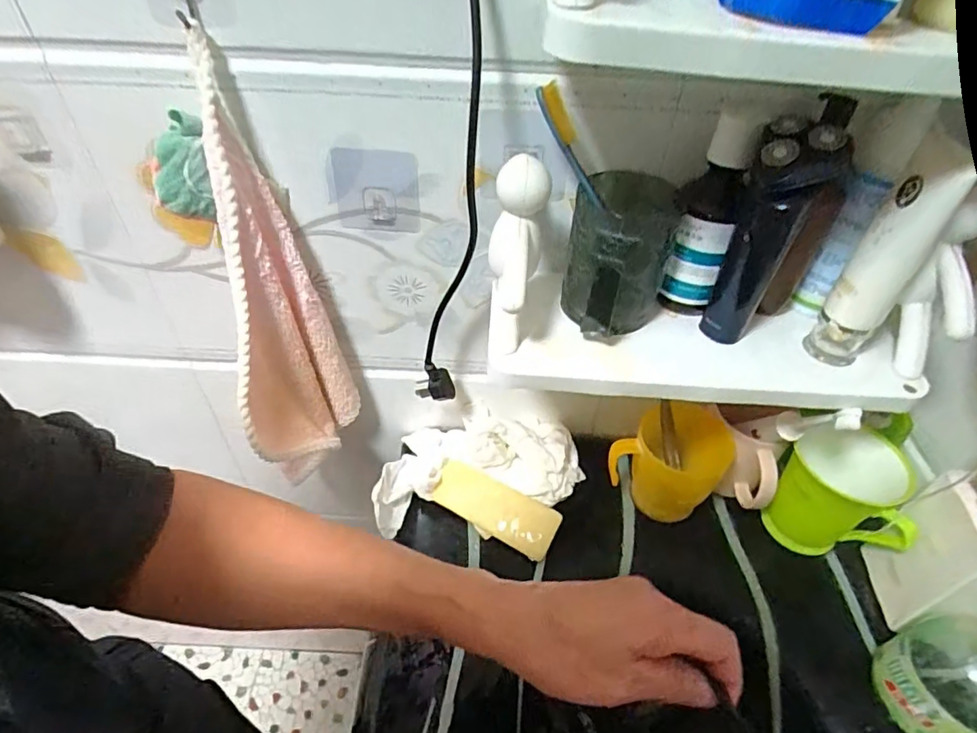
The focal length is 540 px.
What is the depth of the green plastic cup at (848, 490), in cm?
53.3
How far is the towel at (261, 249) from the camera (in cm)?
46.8
